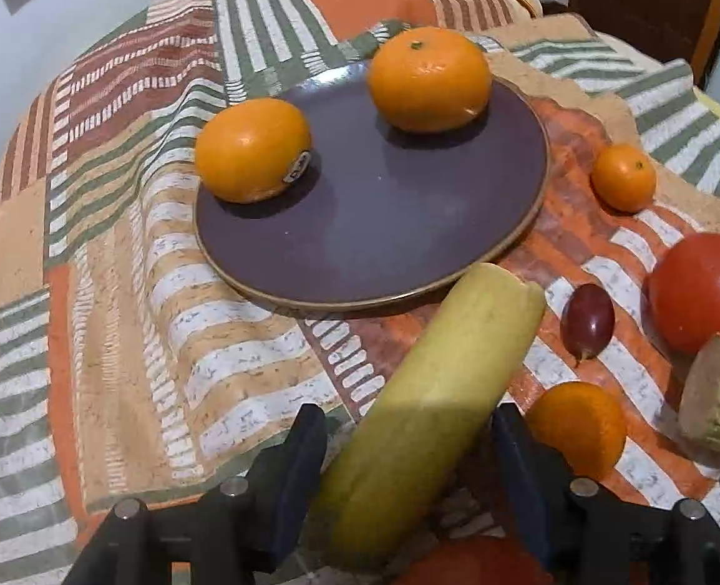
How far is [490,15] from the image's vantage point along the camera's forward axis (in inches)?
13.21

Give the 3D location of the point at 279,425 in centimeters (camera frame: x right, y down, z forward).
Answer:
(-3.1, 4.9, 13.6)

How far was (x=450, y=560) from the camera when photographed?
3.10 inches

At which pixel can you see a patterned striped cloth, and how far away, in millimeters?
[116,300], 207 millimeters

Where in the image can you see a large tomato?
(705,294)

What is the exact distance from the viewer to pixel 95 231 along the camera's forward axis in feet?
0.770

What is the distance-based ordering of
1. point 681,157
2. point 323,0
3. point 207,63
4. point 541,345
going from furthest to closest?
1. point 323,0
2. point 207,63
3. point 681,157
4. point 541,345

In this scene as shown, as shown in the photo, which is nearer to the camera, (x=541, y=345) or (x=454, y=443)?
(x=454, y=443)

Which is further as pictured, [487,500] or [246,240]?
[246,240]

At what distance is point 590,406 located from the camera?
92mm

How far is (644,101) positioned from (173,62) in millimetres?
395

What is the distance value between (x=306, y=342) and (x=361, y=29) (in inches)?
11.70

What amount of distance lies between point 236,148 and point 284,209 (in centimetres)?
4.2

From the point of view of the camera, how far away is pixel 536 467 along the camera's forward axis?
0.252 feet

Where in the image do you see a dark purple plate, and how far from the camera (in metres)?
(385, 224), 0.178 metres

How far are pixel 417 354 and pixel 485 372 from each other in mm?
22

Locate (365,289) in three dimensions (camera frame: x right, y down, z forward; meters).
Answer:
(0.002, -0.001, 0.152)

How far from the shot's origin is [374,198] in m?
0.189

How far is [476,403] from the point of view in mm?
102

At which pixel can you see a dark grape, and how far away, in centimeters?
(587, 322), 11.9 centimeters

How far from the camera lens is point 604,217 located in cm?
15.3
